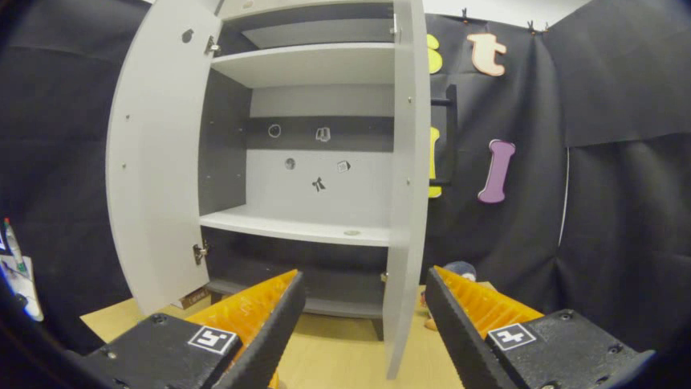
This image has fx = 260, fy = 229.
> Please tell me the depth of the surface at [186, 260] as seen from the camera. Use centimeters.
54 centimeters
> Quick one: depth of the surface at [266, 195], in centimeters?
84 centimeters
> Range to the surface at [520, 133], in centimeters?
84 centimeters
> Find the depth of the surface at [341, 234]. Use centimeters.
56 centimeters
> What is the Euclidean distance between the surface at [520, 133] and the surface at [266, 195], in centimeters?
102 centimeters
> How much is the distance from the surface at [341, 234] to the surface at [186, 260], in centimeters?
40 centimeters
